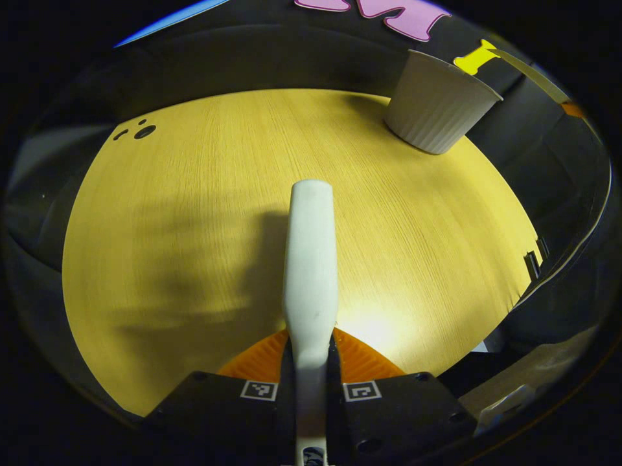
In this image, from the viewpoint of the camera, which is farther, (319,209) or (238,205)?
(238,205)

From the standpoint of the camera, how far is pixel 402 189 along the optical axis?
28.0 cm

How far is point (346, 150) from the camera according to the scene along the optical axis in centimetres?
30.0

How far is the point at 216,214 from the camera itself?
222mm

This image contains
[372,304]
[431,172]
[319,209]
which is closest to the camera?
[319,209]

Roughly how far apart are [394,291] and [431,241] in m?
0.10

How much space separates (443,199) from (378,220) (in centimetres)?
14.9

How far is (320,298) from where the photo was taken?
108 mm

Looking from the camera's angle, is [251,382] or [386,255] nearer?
[251,382]

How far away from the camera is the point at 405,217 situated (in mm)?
258

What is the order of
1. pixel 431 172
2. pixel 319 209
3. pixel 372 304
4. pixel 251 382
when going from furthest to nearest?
pixel 431 172 → pixel 372 304 → pixel 319 209 → pixel 251 382

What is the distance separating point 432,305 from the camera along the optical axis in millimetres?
209

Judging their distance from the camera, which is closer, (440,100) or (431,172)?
(440,100)

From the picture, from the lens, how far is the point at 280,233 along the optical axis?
0.22 metres

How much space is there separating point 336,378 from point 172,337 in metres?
0.18

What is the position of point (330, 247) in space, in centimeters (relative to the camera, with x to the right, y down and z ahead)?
(1.2, 1.0, 12.7)

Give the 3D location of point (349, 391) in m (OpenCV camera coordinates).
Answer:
(0.017, 0.075, 0.061)

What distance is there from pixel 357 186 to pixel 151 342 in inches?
13.21

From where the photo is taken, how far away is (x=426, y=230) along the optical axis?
25.3 centimetres

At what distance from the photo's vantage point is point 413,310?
0.20m

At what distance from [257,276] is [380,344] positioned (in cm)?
15.4

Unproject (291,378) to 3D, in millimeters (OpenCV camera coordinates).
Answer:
(-10, 86, 82)

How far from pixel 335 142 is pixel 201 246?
0.866ft
